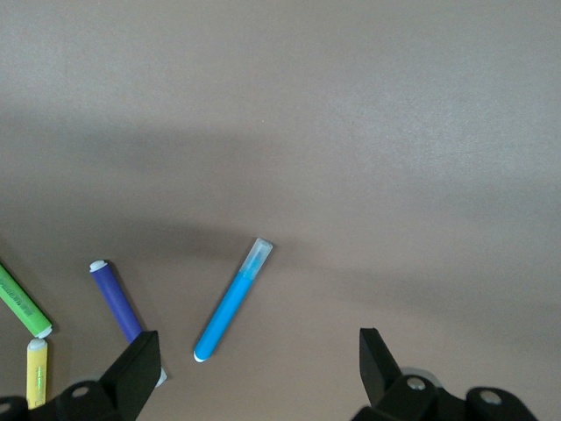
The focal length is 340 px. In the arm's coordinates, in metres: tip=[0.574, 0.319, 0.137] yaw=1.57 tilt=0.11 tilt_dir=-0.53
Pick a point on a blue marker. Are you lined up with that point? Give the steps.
Blue marker: pixel (100, 271)
Going straight down, the gripper lands at: (277, 246)
Gap right in the image ≈ -0.156 m
Gap up in the image ≈ -0.019 m
Image right, in the arm's axes = (cos(yaw), sin(yaw)) = (cos(1.57), sin(1.57)) = (0.001, 1.000)
Image up, in the arm's axes = (-sin(yaw), cos(yaw)) = (-1.000, 0.001)
Move = gap right × image right + gap up × image up = -0.156 × (0.001, 1.000) + (-0.019) × (-1.000, 0.001) = (0.019, -0.156) m
New position = tip + move = (0.574, 0.319) + (0.019, -0.156) = (0.593, 0.163) m
Length of the move = √(0.019² + (-0.156)²) = 0.157 m
Lined up (within 0.02 m)? 0.157 ≥ 0.02, so no
